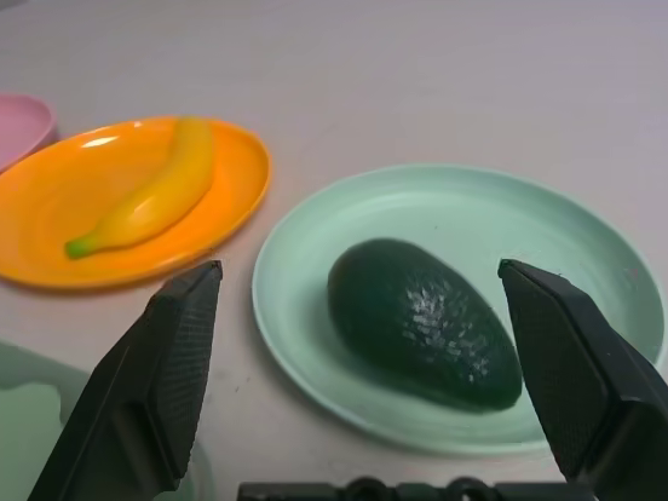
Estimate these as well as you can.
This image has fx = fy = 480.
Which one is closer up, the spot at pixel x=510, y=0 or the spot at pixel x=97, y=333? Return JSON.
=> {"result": "spot at pixel x=97, y=333"}
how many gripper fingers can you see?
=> two fingers
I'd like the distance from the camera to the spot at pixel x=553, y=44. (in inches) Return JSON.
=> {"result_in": 19.0}
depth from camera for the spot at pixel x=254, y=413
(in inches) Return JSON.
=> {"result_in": 7.7}
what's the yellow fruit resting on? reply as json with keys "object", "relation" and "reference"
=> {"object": "toy banana", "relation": "on", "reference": "orange plate"}
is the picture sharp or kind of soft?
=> it looks a bit soft and smeared, without much fine detail.
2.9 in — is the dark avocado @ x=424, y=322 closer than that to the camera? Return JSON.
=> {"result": false}
